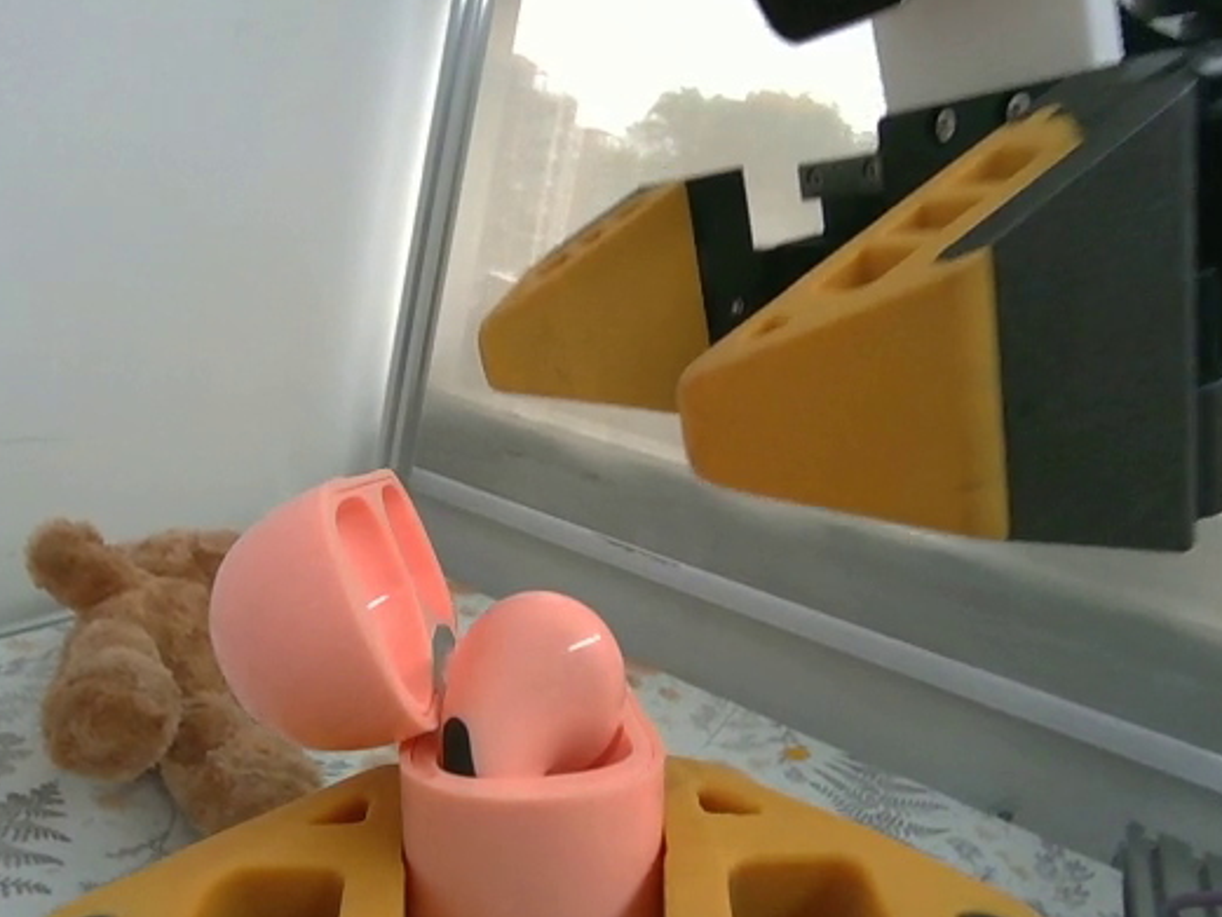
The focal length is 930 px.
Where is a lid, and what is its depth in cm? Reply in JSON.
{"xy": [329, 596], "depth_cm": 6.5}
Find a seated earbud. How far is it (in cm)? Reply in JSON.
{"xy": [533, 702], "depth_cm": 7.0}
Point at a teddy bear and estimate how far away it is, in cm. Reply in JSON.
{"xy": [137, 702], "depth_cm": 42.7}
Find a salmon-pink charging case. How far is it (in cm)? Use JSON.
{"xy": [533, 873], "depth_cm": 6.4}
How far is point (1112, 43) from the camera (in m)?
0.159
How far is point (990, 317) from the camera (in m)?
0.102
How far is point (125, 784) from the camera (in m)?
0.524
